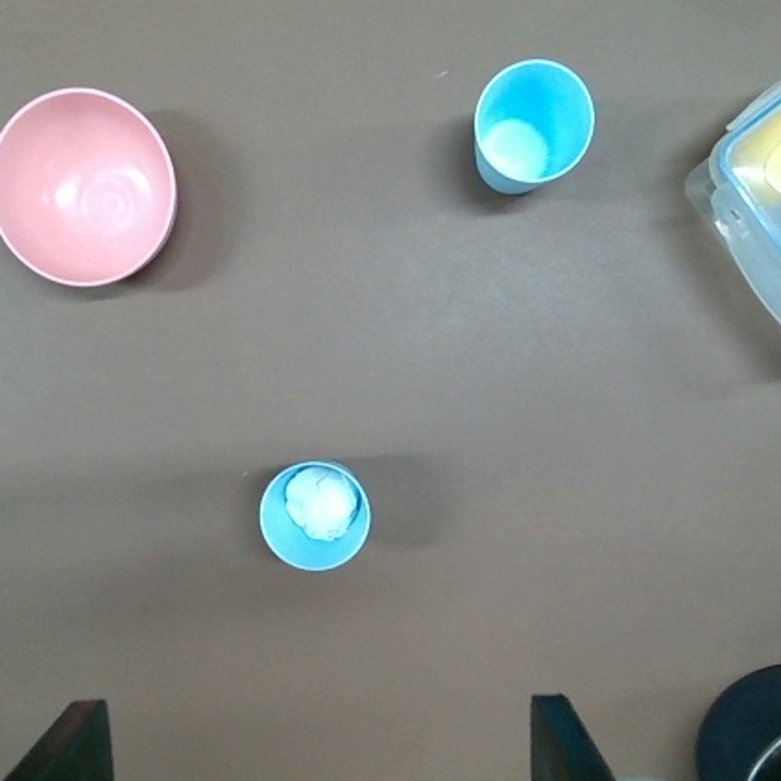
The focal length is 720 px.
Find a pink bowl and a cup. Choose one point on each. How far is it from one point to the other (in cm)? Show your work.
Pink bowl: at (80, 170), depth ≈ 53.5 cm
Cup: at (325, 552), depth ≈ 55.3 cm
Difference in the image plane ≈ 34.4 cm
Depth difference = 55.3 - 53.5 = 1.8 cm
Straight-line distance = sqrt(difference in the image plane^2 + depth difference^2) = sqrt(34.4^2 + 1.8^2) = 34.4 cm
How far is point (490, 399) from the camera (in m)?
0.56
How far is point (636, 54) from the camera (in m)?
0.53
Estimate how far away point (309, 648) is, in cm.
59.0
